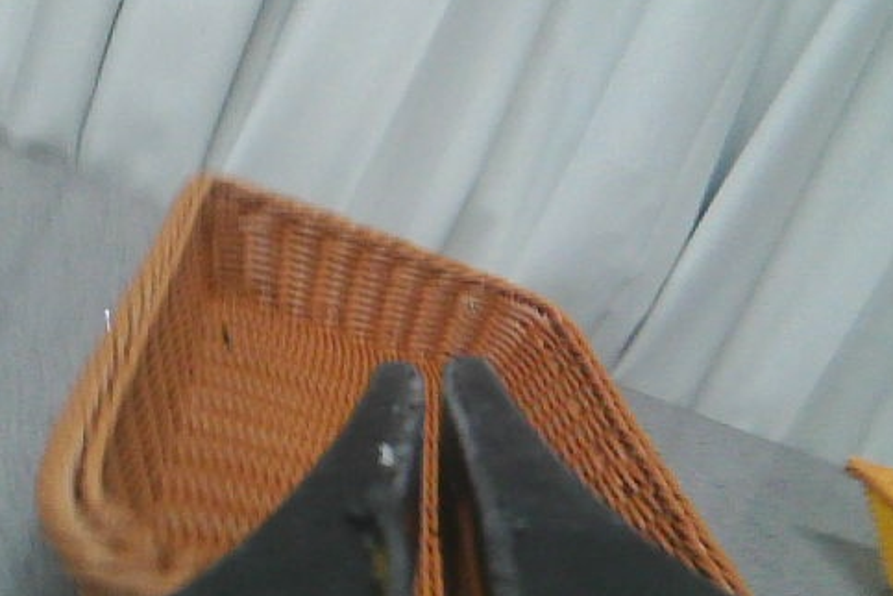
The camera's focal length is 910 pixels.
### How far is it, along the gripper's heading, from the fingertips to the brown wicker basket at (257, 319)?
Close to 35.8 cm.

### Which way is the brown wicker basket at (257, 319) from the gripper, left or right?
That's left.

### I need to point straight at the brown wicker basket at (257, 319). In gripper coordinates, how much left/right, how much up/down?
Shift 9.1 cm to the left and 16.3 cm down.

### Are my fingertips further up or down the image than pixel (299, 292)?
In the image, the fingertips appear further down.

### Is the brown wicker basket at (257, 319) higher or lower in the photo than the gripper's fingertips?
The brown wicker basket at (257, 319) is higher in the photo.

